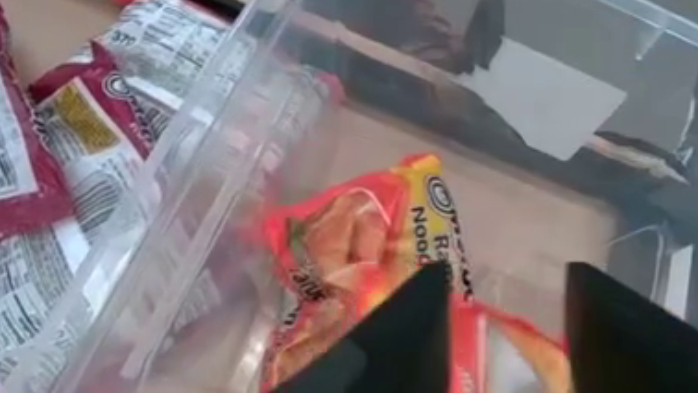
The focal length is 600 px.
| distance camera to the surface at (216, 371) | 0.265 m |
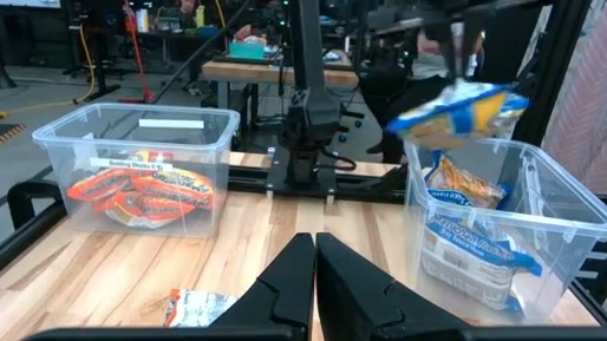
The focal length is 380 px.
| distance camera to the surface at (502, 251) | 0.405 m |
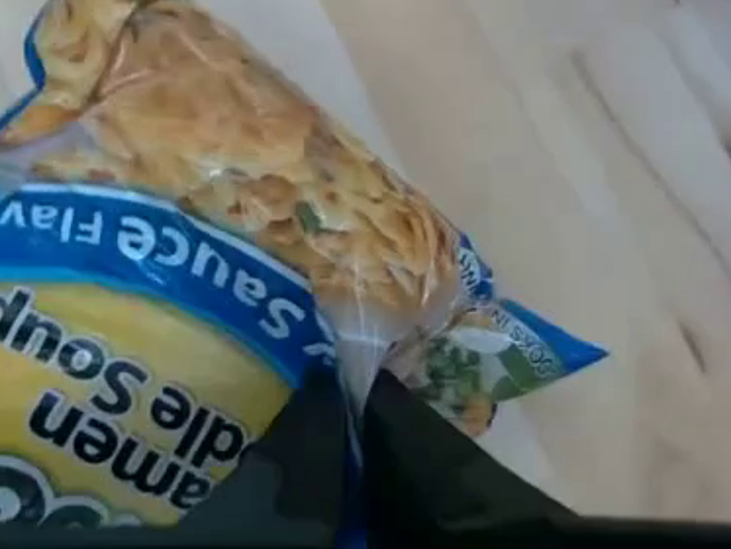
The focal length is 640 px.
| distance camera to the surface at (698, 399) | 0.142 m |
